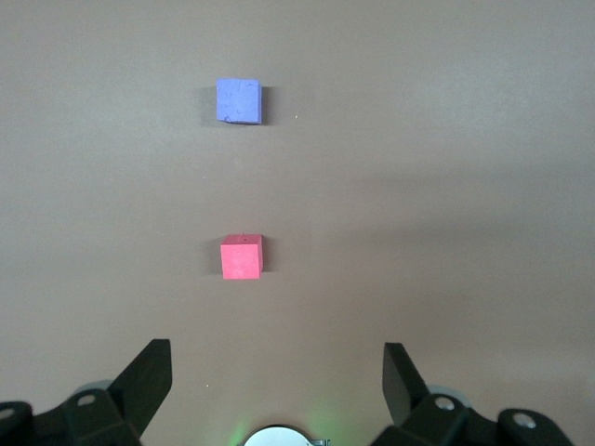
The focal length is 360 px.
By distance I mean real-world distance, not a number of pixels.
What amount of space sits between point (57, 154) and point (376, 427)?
779 mm

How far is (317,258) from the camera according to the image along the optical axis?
64.3 centimetres

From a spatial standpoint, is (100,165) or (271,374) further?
(271,374)

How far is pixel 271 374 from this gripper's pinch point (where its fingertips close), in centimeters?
57.8

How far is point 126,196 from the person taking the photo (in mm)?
611

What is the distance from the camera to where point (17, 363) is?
2.228 feet

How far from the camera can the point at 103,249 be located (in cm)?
63.2

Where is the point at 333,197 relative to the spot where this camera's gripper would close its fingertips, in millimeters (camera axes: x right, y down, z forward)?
(66, -113, 454)

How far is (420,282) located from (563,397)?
1.293 ft

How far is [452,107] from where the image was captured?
23.12 inches

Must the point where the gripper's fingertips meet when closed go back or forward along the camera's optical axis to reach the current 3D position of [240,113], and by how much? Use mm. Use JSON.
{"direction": "forward", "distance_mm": 365}

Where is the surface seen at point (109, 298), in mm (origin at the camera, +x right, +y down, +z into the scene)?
(-349, 131, 653)

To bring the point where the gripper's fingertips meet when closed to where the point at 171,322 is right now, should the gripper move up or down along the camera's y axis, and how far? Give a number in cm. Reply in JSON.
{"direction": "down", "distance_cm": 11.6}

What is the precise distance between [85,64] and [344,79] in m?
0.409

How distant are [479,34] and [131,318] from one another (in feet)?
2.511

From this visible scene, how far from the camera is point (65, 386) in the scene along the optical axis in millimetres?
693

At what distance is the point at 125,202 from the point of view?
0.613 metres

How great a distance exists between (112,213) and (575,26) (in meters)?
0.811

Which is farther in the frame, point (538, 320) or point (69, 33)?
point (538, 320)

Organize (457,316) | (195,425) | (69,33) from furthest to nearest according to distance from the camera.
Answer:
1. (195,425)
2. (457,316)
3. (69,33)

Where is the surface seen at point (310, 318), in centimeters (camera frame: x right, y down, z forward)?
(1.8, 16.9, 66.9)

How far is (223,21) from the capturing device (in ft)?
1.810

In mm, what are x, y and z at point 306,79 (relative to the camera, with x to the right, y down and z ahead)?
(9, -236, 574)

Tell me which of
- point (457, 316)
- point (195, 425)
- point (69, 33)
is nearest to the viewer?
point (69, 33)

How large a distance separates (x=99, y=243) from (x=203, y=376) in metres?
0.315

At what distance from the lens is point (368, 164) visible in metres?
0.607

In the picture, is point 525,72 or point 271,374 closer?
point 525,72
